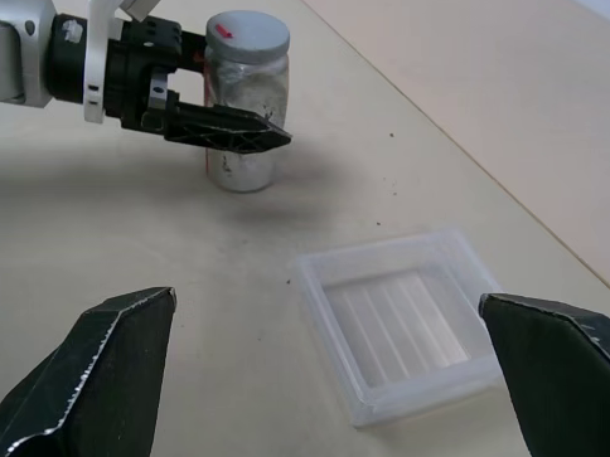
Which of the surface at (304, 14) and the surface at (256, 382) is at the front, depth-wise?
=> surface at (256, 382)
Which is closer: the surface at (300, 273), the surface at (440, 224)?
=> surface at (300, 273)
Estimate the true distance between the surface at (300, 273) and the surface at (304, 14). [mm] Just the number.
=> 377
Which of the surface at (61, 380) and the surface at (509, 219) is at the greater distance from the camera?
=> surface at (509, 219)
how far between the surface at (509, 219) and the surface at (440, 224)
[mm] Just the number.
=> 57
